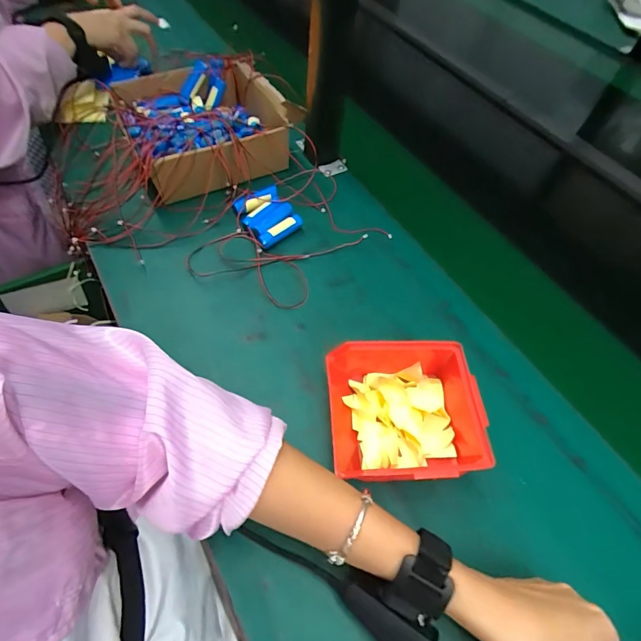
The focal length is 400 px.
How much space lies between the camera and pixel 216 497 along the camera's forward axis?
0.856 ft

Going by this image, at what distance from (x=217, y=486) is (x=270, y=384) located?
0.568 ft

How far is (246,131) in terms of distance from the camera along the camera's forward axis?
53.9cm

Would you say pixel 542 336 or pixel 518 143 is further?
pixel 518 143

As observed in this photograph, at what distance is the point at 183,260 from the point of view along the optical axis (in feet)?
1.63

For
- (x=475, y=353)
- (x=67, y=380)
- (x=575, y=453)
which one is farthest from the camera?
(x=475, y=353)

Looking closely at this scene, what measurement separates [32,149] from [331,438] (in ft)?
2.41

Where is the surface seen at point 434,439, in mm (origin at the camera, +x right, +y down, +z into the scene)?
(114, 119, 396)

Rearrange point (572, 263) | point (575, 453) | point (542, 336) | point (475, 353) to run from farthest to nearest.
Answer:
1. point (572, 263)
2. point (542, 336)
3. point (475, 353)
4. point (575, 453)

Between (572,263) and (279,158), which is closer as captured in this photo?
(279,158)

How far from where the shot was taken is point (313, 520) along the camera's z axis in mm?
277

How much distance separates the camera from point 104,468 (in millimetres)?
233

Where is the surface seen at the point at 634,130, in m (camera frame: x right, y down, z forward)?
(1.249, -0.754, 1.572)

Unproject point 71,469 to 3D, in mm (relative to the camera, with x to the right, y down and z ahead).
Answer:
(-137, 82, 217)

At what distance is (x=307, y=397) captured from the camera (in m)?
0.42

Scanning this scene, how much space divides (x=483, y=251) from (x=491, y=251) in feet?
0.05

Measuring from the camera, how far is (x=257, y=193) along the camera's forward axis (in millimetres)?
551

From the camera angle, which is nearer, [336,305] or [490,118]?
[336,305]

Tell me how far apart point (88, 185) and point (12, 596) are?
1.502 feet

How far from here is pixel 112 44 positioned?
2.082ft

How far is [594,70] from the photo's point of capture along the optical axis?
105.5cm

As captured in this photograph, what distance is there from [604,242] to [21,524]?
1.71 m

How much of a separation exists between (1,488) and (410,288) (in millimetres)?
433
